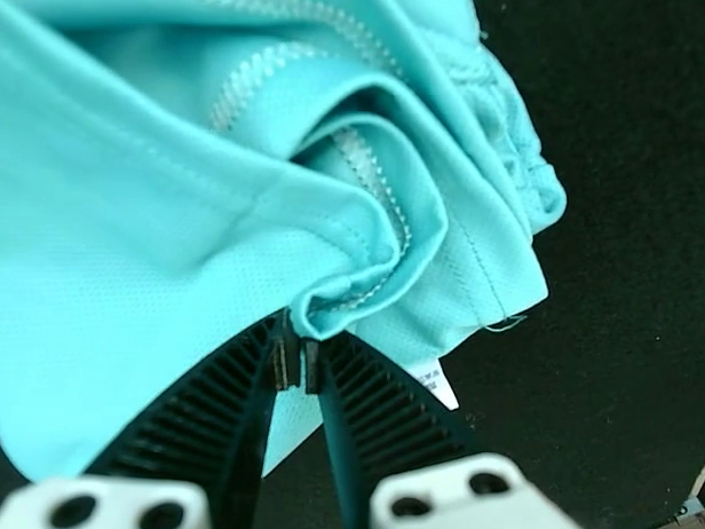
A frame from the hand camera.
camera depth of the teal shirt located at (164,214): 12.6 centimeters
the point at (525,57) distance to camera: 13.5 centimeters
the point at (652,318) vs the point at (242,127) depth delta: 8.3 centimeters
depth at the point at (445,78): 11.4 centimeters
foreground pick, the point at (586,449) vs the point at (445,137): the point at (445,137)
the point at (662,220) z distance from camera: 16.9 centimeters
